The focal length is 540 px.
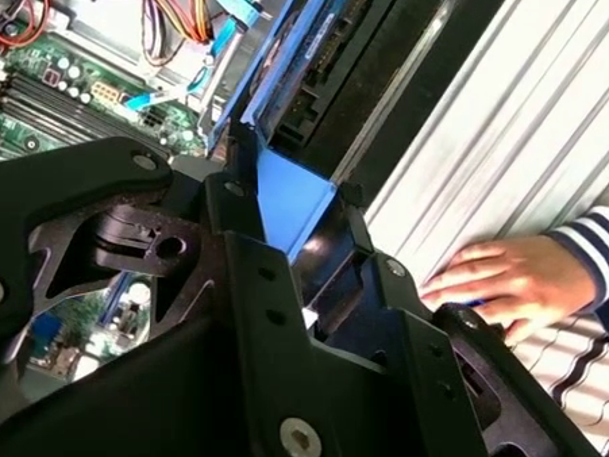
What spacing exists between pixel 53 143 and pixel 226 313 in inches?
15.08

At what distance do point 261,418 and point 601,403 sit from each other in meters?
0.644

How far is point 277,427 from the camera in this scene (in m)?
0.064

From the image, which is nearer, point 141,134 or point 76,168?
point 76,168

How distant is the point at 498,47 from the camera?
44.6cm

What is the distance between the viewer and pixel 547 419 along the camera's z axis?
0.333 ft

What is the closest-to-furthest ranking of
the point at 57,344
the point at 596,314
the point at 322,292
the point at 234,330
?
the point at 234,330, the point at 322,292, the point at 57,344, the point at 596,314

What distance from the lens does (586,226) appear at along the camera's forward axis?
503 mm

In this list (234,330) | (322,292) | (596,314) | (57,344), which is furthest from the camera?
(596,314)

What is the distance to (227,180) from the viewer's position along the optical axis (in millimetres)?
117

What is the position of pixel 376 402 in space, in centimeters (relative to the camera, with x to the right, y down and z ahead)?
(1.1, 2.7, 8.6)

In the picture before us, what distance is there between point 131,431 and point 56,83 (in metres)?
0.387

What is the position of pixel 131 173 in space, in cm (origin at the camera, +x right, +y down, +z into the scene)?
(-3.3, -1.0, 9.9)

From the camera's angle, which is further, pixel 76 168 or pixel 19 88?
pixel 19 88

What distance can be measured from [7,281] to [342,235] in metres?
0.086

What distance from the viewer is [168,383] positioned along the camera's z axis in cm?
7.0

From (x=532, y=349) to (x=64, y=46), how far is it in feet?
1.962

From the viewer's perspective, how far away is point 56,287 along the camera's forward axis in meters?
0.097

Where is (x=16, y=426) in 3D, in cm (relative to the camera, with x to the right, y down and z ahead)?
(-3.1, 2.2, 5.6)

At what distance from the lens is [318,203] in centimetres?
13.8

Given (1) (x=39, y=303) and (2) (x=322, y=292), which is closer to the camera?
(1) (x=39, y=303)

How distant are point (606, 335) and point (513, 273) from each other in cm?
21.8

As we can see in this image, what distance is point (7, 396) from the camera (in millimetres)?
63
